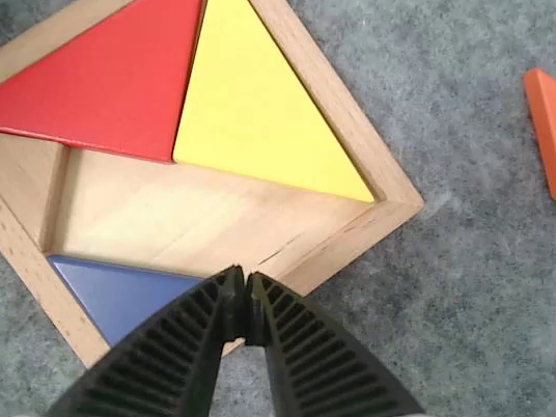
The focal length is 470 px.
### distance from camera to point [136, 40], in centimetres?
15.7

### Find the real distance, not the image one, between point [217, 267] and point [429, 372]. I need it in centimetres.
8.6

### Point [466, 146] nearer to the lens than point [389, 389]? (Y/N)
N

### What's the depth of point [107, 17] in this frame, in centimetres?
15.7

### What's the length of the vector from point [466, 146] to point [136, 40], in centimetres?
12.5

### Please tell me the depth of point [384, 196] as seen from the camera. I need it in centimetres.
16.9

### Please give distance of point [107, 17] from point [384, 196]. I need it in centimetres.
11.3

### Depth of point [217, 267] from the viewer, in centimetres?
16.3

